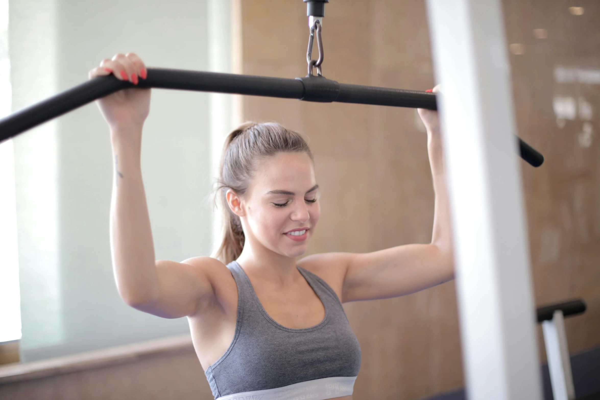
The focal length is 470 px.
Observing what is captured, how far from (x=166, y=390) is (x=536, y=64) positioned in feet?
9.93

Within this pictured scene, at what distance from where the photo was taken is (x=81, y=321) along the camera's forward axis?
1960 mm

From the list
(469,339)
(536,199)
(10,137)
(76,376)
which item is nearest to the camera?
(469,339)

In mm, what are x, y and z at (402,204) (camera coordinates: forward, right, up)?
(2713, 587, -26)

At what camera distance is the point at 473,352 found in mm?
428

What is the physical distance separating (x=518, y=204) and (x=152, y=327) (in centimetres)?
196

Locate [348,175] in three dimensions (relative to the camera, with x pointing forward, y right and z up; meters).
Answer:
(2.51, 0.26, 0.13)

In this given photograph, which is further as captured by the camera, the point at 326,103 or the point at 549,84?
the point at 549,84

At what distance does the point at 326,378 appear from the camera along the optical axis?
113 cm

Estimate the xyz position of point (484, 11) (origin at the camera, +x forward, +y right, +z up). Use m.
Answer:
(0.42, 0.16, 0.17)

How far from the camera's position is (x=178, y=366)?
2.06m

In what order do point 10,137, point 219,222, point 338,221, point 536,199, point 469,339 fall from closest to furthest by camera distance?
point 469,339 → point 10,137 → point 219,222 → point 338,221 → point 536,199

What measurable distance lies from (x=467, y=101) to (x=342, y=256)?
3.40 ft

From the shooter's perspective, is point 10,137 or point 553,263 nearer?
point 10,137

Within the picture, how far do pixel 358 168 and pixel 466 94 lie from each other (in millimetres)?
2131

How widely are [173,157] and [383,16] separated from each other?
1.40m

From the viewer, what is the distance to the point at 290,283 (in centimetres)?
128

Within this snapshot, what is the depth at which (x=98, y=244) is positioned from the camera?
6.51ft

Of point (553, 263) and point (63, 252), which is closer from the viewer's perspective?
point (63, 252)

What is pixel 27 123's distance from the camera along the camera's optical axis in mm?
669

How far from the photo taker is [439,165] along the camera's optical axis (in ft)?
4.17

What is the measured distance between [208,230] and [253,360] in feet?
4.12

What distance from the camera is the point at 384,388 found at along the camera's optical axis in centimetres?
266
